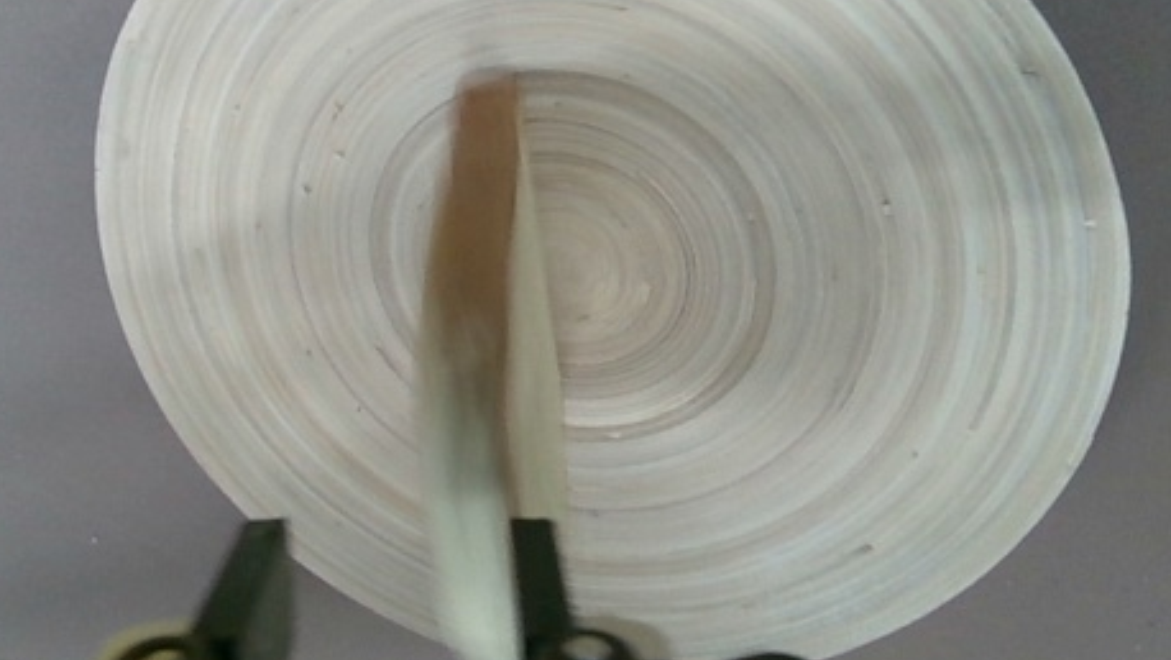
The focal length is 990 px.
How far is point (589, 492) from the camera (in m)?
0.348
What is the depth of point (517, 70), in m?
0.294
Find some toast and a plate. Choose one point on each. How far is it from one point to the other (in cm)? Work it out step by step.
Toast: pixel (479, 361), depth ≈ 18.4 cm
Plate: pixel (791, 231), depth ≈ 29.0 cm
Difference in the image plane ≈ 9.6 cm
Depth difference = 29.0 - 18.4 = 10.6 cm
Distance = sqrt(difference in the image plane^2 + depth difference^2) = sqrt(9.6^2 + 10.6^2) = 14.3 cm
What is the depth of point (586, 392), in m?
0.336
